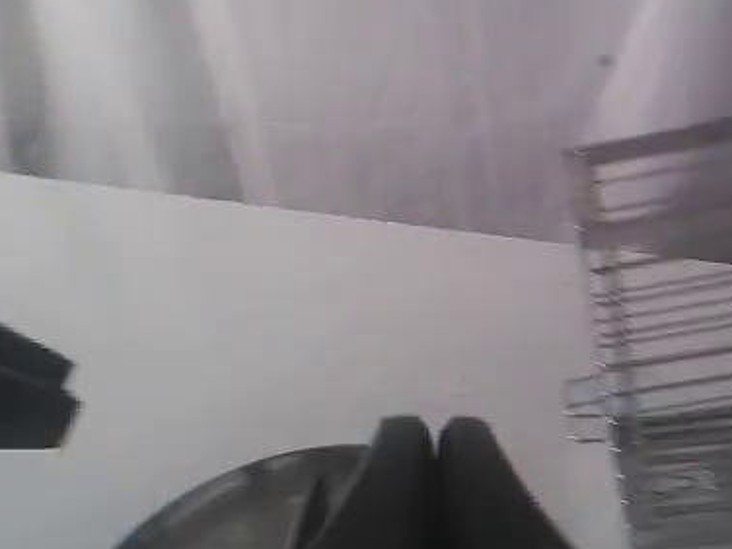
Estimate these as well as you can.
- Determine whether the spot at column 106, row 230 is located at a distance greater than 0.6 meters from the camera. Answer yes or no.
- yes
